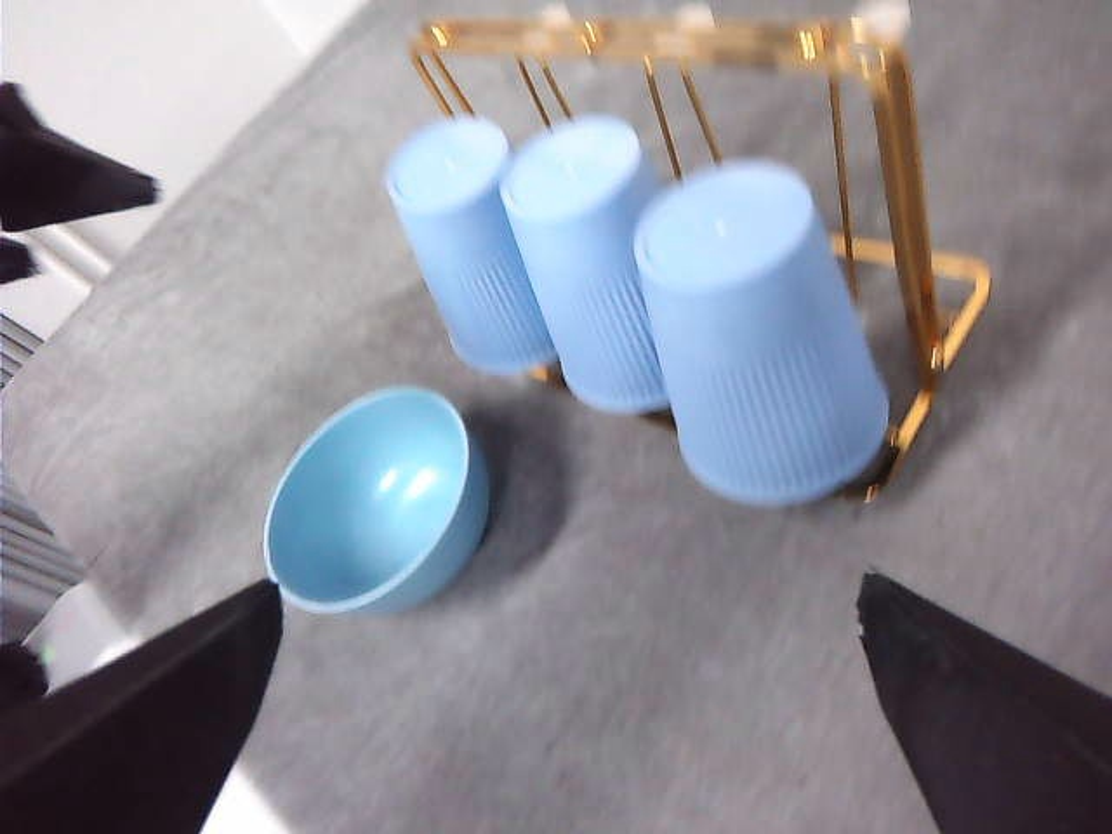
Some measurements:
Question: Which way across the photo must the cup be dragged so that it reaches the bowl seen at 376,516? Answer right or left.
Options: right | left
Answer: left

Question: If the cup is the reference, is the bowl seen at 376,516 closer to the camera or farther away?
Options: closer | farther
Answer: farther

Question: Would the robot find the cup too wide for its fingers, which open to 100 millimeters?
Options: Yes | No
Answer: No

